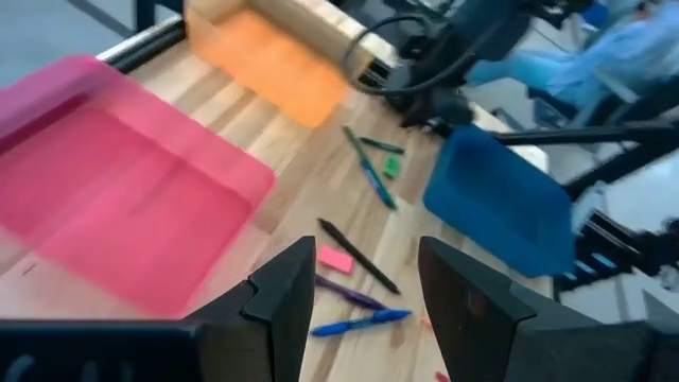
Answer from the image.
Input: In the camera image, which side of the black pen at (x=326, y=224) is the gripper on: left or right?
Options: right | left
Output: right
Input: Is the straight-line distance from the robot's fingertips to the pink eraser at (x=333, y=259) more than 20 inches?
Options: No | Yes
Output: No
